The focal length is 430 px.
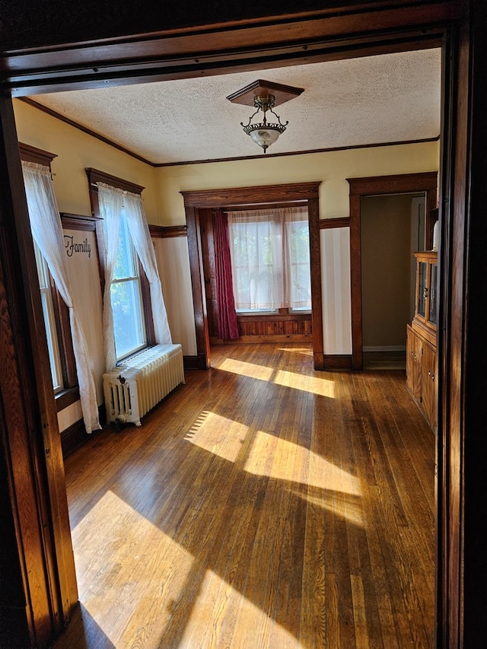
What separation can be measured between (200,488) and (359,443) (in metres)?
1.44

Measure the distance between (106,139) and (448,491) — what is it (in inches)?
175

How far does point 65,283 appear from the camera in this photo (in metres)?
3.61

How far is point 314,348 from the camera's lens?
5.98m

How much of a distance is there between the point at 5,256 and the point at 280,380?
4.43 metres

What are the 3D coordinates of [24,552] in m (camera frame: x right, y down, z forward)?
(-0.84, 0.88, 1.67)

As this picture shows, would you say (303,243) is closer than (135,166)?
No

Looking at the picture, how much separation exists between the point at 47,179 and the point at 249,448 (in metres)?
2.73

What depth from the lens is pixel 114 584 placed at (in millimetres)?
2201

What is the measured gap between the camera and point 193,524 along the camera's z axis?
105 inches

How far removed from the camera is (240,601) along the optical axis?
2.05 metres

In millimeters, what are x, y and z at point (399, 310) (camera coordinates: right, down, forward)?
(2428, -226, 6766)

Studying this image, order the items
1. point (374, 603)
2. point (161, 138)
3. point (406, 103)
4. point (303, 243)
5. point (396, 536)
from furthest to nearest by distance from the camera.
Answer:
point (303, 243) → point (161, 138) → point (406, 103) → point (396, 536) → point (374, 603)

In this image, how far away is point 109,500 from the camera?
3000mm

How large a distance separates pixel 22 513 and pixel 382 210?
244 inches

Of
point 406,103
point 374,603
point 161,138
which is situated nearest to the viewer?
point 374,603

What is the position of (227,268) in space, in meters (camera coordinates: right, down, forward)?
(-0.29, -0.98, 7.64)

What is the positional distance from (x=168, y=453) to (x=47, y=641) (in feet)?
6.20

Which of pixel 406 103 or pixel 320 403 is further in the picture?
pixel 320 403

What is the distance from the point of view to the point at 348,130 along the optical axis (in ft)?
15.3

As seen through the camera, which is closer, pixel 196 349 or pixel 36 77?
pixel 36 77

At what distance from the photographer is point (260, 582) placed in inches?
85.3

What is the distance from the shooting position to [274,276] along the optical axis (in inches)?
298
